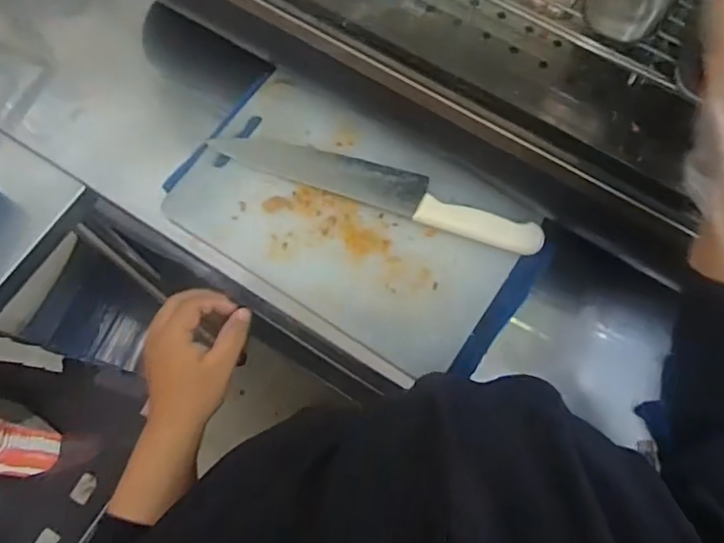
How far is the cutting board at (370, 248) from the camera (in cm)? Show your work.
Edge pixels: (218, 127), (509, 321)
Physical size ≈ 37.3 cm
Size in the image = √((509 - 218)² + (321 - 127)²) = 350 px
Focal length ≈ 580 px
Depth = focal length × physical size / size in the image = 580 × 37.3 / 350 = 61.8 cm
